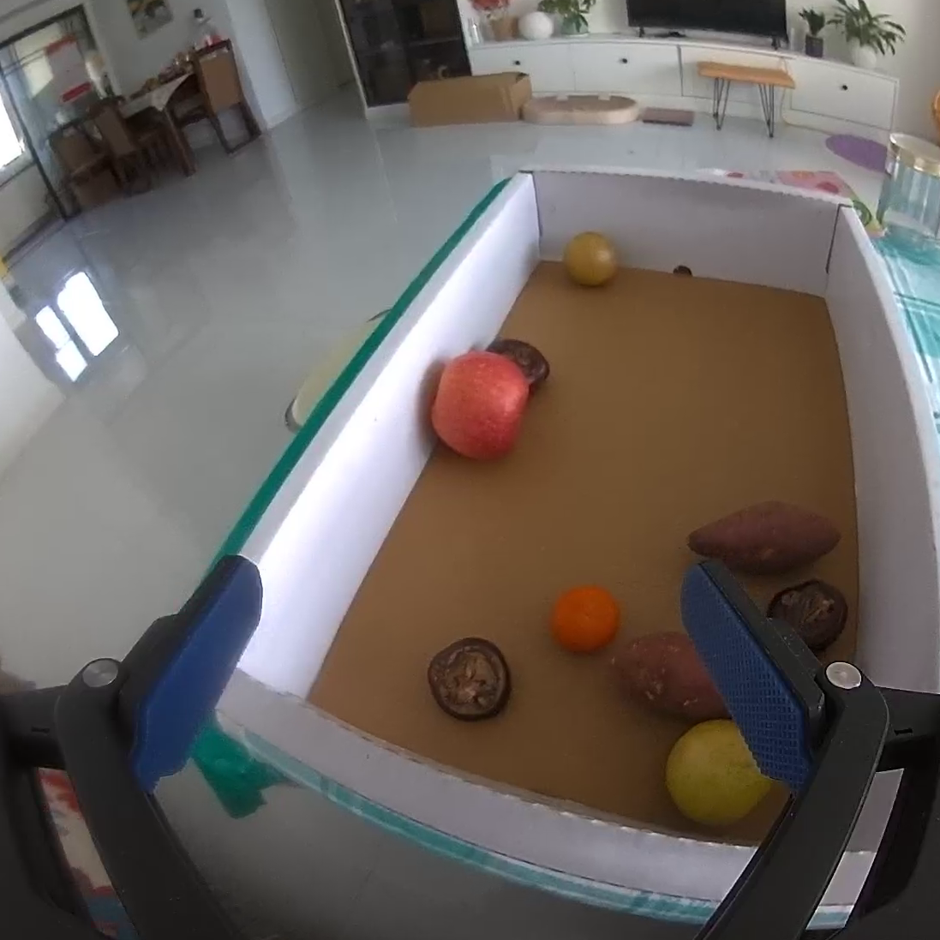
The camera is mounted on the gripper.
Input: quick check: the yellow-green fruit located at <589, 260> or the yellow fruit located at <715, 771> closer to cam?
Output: yellow fruit
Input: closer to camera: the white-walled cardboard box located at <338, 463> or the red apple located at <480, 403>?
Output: white-walled cardboard box
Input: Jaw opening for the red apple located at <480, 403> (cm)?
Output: 5.5
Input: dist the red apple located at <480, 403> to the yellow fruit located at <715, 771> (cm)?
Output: 23.4
